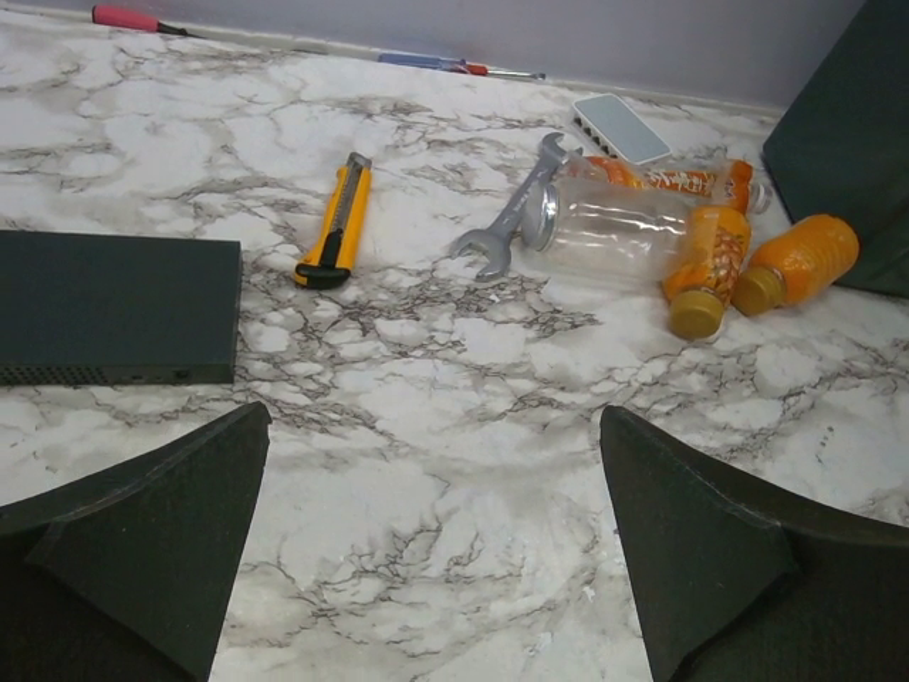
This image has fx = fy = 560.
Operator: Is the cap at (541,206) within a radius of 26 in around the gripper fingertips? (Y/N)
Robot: Y
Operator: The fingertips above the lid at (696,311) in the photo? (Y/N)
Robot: N
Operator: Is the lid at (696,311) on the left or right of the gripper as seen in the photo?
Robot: Right
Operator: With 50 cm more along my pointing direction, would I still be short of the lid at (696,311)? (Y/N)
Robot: N
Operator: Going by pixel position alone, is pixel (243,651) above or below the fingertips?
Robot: Below
